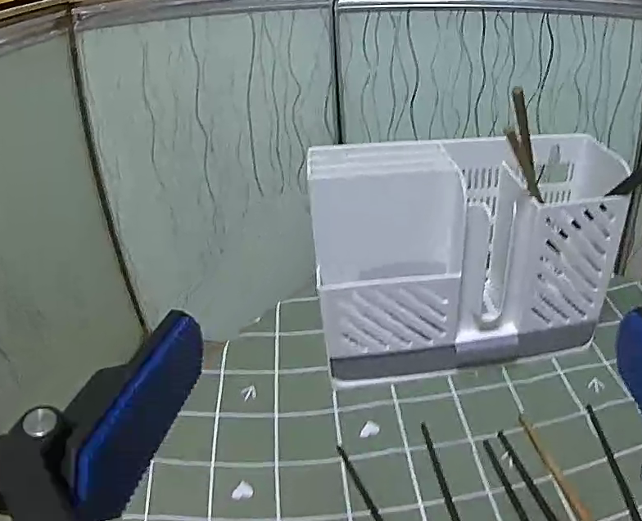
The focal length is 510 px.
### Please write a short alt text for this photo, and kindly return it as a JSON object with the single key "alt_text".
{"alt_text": "A white perforated plastic holder with a few sticks in it stands on a green checked surface, with more thin sticks lying in front."}

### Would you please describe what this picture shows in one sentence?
A gripper with blue-padded fingers faces a white slotted plastic holder on a green surface with white grid lines, where several thin dark and brown sticks lie in front of a pale, streaked panel backdrop.

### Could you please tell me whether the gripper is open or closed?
It is open.

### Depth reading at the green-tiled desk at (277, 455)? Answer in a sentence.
The z-distance from the camera to the green-tiled desk at (277, 455) is 36.6 centimeters.

